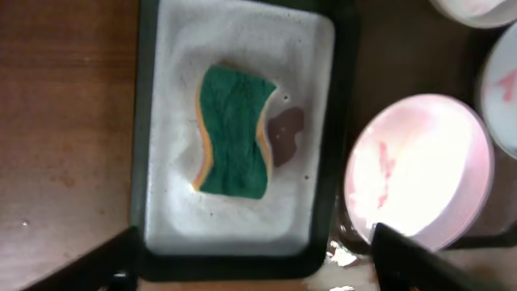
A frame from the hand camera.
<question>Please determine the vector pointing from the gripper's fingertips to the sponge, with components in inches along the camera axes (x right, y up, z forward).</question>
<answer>(-0.8, 3.1, 5.3)</answer>
